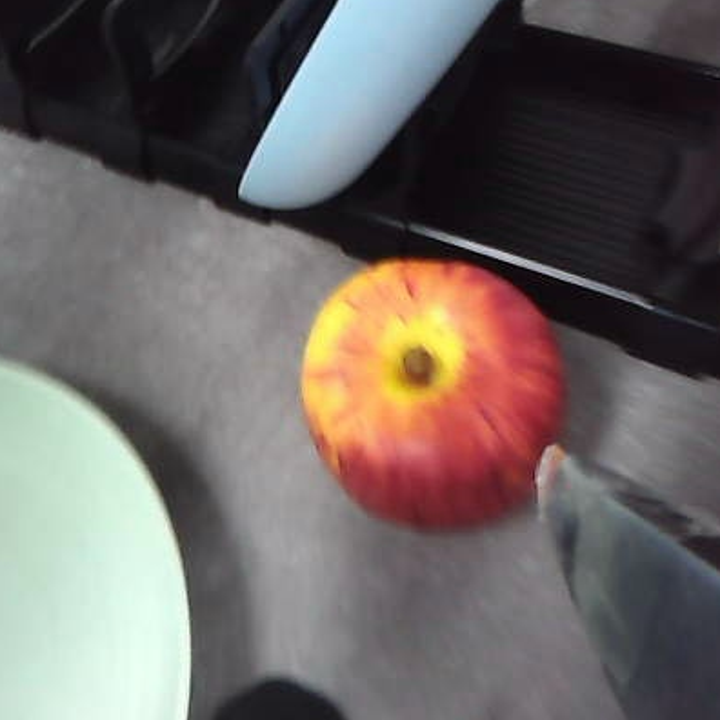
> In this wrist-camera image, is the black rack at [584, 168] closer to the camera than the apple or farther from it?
farther
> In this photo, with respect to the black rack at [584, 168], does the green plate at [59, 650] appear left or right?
left
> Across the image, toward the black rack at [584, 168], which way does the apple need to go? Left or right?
right
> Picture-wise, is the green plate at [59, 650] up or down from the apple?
down
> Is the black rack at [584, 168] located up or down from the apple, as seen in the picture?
up
